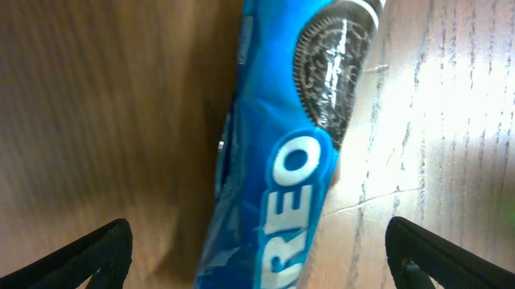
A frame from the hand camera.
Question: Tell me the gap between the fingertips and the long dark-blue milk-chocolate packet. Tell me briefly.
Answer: Around 0.070 meters, I'd say.

